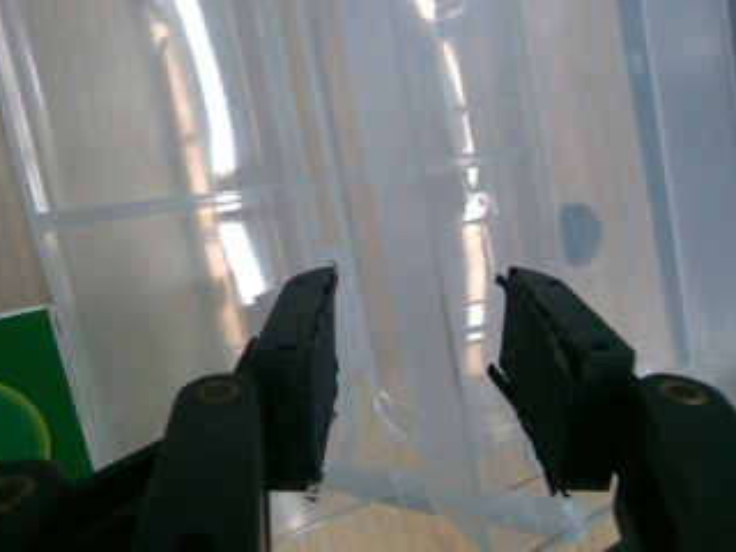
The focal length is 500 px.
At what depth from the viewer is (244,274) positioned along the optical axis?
0.280m

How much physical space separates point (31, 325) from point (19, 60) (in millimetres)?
144

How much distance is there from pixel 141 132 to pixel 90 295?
0.087 meters

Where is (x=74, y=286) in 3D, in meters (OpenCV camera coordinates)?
(-0.145, 0.005, 0.248)

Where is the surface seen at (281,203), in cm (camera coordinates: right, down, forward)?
(-4.9, -4.1, 28.7)

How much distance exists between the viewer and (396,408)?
30.8cm

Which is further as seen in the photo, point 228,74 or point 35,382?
point 228,74

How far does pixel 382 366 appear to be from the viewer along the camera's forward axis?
1.001 feet

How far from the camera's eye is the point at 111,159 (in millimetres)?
254

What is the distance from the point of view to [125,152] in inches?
10.11

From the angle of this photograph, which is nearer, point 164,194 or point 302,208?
point 164,194

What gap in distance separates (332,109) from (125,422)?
0.680ft

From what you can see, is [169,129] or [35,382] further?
[169,129]

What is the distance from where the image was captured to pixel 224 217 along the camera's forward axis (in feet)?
0.904

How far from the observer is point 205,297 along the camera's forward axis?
0.272 m

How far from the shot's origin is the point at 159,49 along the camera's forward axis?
263mm

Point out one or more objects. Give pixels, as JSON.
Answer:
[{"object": "clear hinge ridge", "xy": [433, 380]}]

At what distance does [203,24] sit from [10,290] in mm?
168
